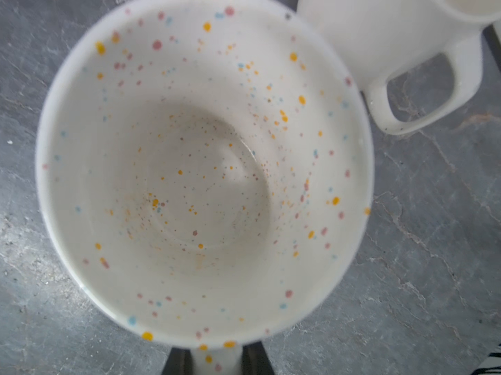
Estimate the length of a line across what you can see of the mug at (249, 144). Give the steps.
Actual size ≈ 8.7 cm
Endpoints: (85, 293), (341, 62)
Size in the image = √((341 - 85)² + (293 - 62)²) = 345 px
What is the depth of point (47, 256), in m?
0.173
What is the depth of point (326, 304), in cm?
22.0
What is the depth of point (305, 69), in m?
0.067
